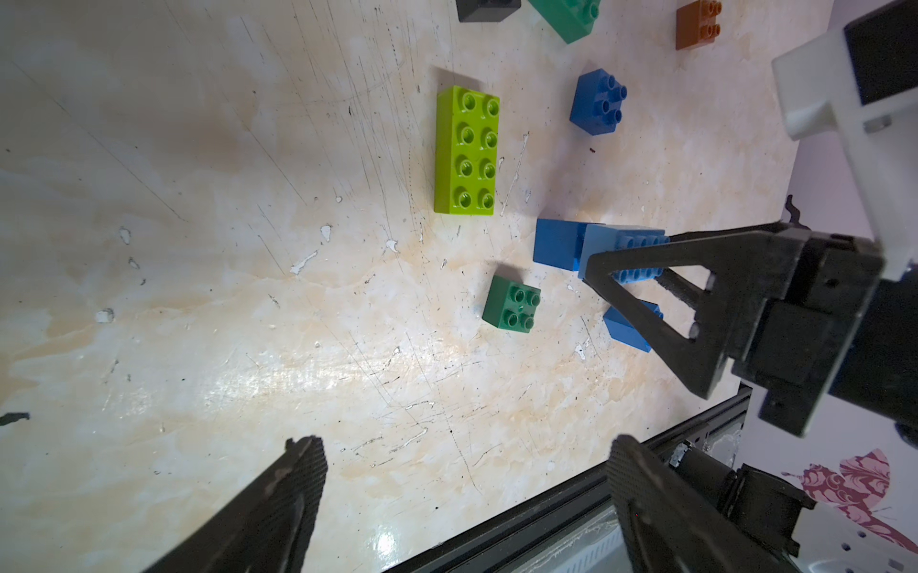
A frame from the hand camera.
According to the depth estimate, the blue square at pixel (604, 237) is 0.188 metres from the camera.
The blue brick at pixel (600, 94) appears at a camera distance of 0.230 metres.
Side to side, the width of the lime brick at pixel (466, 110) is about 0.035 metres.
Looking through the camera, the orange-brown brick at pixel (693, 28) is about 0.289 metres away.
